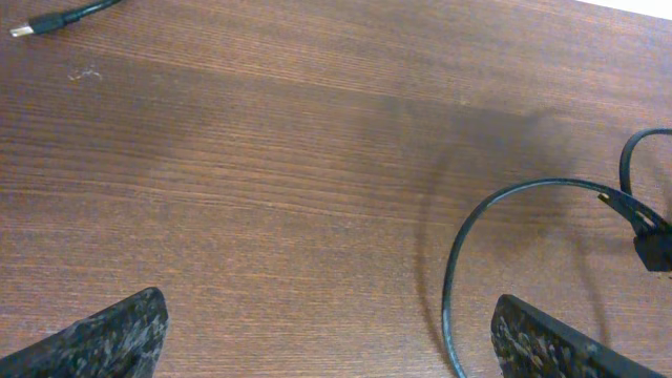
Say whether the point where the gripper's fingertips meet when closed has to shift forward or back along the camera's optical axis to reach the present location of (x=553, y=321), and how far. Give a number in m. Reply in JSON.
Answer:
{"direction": "back", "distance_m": 0.019}

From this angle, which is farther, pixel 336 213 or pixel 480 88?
pixel 480 88

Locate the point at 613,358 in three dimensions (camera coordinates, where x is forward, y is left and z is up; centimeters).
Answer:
(6.3, -5.1, -3.1)

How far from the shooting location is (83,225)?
21.7 cm

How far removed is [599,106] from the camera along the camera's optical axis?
32.6 centimetres

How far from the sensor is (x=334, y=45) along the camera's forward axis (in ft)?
0.946

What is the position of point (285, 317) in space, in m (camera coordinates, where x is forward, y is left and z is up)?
(0.224, 0.034, -0.084)

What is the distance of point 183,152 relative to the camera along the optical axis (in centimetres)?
24.1

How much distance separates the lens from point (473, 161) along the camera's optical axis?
28.3cm

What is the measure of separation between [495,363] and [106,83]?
34.4 cm

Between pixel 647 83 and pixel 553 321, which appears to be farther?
pixel 647 83

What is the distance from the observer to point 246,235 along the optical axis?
23.4cm

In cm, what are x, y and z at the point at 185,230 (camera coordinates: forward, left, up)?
(22.7, 10.1, -2.7)

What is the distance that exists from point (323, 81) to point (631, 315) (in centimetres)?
31.2

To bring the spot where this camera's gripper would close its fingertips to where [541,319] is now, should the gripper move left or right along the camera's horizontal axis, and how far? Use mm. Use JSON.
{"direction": "right", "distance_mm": 48}

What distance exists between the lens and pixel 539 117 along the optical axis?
30.9cm

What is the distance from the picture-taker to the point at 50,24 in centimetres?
24.0

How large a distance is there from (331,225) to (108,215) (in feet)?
0.484

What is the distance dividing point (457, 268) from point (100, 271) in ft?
0.797

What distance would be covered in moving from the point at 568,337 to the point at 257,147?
22.0 cm

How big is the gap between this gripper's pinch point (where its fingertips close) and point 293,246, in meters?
0.146

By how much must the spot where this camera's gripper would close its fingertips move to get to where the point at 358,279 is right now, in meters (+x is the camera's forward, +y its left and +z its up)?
(0.144, -0.016, -0.030)

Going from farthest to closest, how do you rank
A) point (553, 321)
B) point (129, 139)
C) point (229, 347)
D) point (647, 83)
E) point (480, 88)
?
point (647, 83)
point (480, 88)
point (129, 139)
point (229, 347)
point (553, 321)

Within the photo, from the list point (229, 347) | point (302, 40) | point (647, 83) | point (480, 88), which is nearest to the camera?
point (229, 347)

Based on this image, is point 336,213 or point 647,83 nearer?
point 336,213

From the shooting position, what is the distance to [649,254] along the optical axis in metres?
0.235

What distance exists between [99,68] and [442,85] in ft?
0.889
